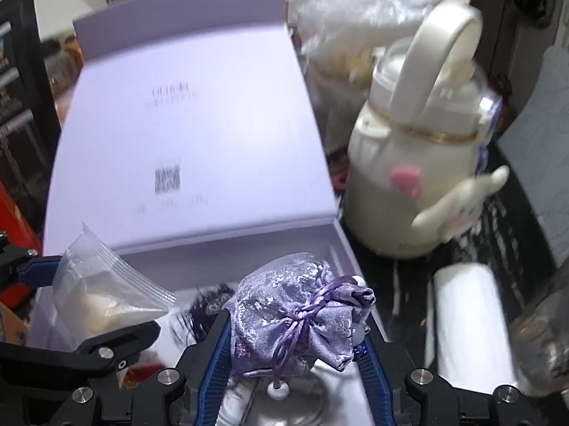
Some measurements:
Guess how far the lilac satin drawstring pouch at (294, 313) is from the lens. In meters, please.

0.097 meters

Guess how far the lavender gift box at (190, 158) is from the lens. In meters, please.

0.199 meters

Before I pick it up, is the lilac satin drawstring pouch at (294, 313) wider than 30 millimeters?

Yes

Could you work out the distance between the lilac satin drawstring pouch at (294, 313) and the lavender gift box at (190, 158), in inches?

5.9 inches

